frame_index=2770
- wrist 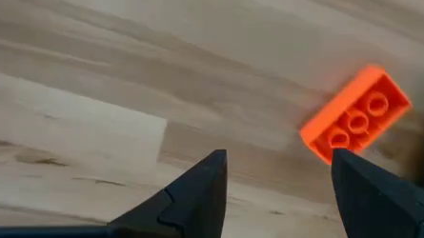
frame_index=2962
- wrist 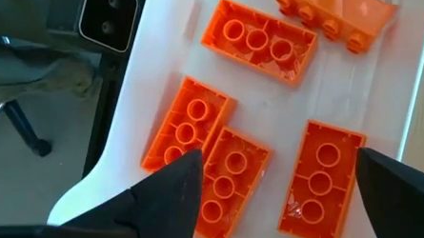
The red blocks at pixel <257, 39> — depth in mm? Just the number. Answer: 189
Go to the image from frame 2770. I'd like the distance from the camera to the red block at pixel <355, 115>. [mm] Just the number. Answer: 190
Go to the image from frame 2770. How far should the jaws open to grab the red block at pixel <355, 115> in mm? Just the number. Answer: 37
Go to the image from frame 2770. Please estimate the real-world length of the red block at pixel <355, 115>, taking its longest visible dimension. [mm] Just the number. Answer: 64
